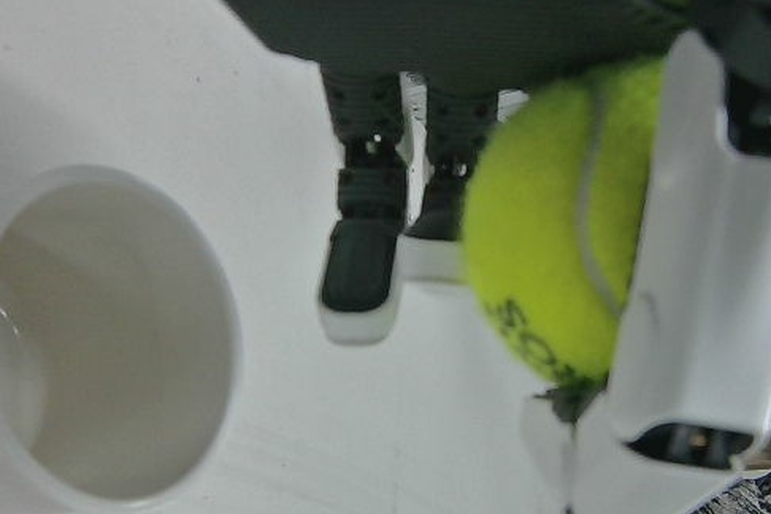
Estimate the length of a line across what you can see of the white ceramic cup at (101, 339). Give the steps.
Physical span ≈ 9.1 cm
Edge pixels: (101, 167), (101, 511)
Apparent span = 511 - 167 = 344 px
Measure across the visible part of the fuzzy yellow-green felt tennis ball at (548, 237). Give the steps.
Physical span ≈ 4.4 cm
Edge pixels: (528, 363), (574, 81)
Apparent span = √((574 - 528)² + (363 - 81)²) = 286 px
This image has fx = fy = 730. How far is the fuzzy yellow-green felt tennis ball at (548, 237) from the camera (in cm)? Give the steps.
Distance = focal length × physical span / apparent span = 730 × 4.4 / 286 = 11.2 cm
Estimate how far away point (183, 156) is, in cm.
37.1
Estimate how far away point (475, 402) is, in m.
0.732
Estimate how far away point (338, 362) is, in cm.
48.7
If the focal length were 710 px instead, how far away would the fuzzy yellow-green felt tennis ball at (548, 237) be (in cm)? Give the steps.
Distance = focal length × physical span / apparent span = 710 × 4.4 / 286 = 10.9 cm
